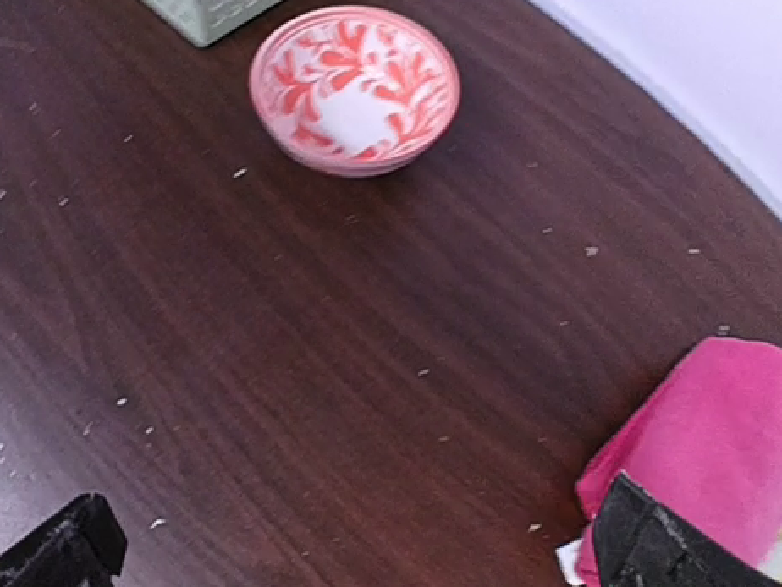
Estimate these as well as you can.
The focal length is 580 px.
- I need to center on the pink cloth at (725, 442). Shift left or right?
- right
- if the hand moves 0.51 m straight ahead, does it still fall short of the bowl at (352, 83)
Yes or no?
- no
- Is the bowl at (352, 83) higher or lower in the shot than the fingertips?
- higher
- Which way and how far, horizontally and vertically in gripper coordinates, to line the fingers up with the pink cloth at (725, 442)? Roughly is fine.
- 7 in to the right; 4 in down
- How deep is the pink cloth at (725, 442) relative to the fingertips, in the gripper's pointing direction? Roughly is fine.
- 4 in
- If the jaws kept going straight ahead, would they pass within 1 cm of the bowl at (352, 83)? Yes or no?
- no
